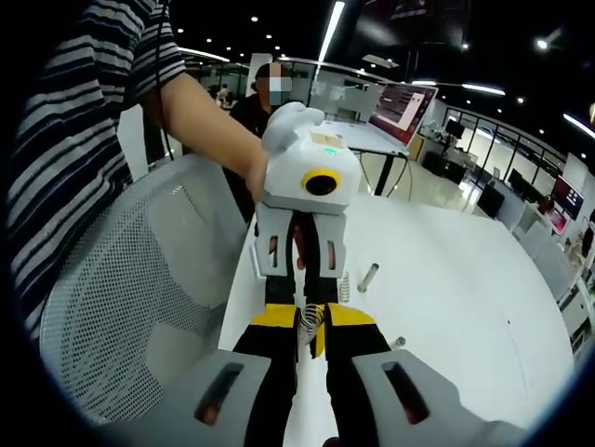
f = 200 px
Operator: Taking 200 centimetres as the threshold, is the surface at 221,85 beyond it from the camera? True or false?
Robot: True
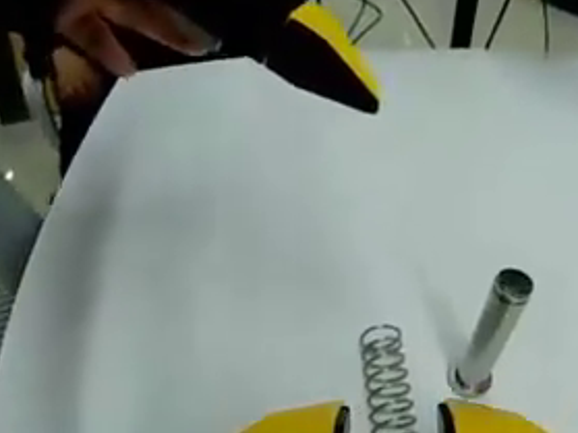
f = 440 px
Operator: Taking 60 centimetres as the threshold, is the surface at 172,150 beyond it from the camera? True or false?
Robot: False
